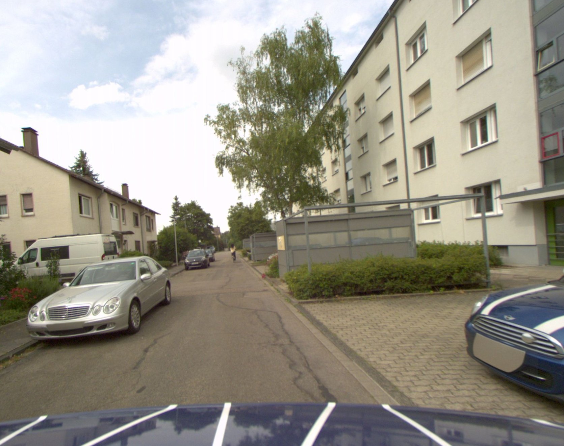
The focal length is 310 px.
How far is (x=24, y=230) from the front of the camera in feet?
51.2

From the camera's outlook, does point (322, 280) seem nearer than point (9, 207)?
Yes

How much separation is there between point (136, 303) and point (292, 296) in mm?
3851

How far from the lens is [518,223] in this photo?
12.5 meters

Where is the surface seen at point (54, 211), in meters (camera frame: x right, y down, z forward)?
(-13.20, -0.72, 15.96)

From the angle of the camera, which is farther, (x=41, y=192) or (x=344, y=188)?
(x=344, y=188)

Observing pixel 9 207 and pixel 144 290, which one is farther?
pixel 9 207

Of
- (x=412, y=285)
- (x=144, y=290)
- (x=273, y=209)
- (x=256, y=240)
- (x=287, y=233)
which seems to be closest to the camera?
(x=144, y=290)

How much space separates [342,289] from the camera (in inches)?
307

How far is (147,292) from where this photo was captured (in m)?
6.30

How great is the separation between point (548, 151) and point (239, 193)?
1707 cm

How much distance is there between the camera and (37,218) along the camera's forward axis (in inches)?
621

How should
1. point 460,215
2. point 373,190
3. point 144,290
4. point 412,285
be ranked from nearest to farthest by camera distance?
1. point 144,290
2. point 412,285
3. point 460,215
4. point 373,190

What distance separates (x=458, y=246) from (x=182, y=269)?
17.6 m

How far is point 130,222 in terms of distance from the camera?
2656 cm

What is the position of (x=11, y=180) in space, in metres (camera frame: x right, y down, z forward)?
(-15.69, -2.55, 15.66)

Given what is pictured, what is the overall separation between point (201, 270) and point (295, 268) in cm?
1249

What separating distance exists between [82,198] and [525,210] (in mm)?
21684

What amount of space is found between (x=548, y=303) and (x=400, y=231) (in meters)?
7.89

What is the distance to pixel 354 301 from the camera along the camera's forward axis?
7787 millimetres

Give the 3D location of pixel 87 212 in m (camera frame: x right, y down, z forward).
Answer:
(-12.97, -0.72, 18.70)

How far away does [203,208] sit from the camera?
2554 inches

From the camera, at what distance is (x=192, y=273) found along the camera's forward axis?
19.2m
